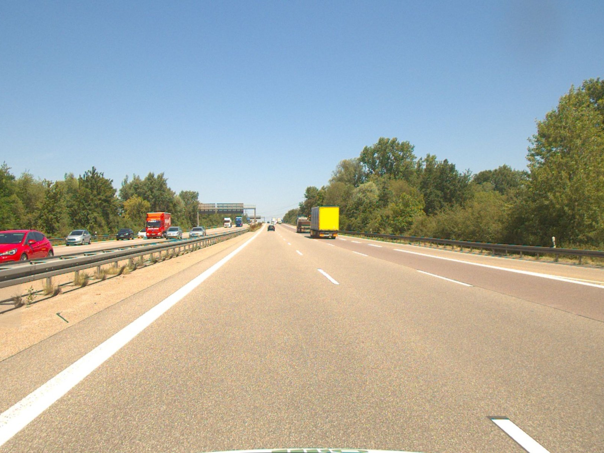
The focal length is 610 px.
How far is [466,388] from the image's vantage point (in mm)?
5970

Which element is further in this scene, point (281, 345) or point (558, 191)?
point (558, 191)

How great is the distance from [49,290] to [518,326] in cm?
973

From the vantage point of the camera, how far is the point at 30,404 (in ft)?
17.1

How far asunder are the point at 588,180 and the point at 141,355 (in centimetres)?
3893

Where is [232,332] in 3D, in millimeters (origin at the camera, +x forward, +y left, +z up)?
(8963, 1024, -1478)

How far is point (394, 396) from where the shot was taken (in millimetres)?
5650

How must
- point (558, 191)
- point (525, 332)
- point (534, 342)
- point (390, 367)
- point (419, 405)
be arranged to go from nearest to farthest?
point (419, 405) < point (390, 367) < point (534, 342) < point (525, 332) < point (558, 191)

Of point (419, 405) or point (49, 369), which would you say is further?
point (49, 369)

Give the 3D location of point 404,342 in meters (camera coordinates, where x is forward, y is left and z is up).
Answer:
(8.40, -1.41, -1.51)

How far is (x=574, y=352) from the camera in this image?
7.91m

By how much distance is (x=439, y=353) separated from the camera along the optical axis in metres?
7.73

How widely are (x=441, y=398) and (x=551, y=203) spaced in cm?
3790

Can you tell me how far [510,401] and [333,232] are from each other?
72.8 meters

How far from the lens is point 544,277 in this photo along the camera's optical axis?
20042mm

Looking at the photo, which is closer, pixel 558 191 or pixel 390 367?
pixel 390 367

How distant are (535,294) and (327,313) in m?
6.61

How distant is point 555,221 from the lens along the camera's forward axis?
40.7 meters

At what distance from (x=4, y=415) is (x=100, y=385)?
1057 mm

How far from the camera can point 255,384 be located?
5.95 m

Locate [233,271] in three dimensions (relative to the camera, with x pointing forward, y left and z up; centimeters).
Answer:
(2036, 231, -145)

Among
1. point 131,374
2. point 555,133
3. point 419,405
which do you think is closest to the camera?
point 419,405

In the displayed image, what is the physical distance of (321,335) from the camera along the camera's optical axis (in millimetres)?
8768
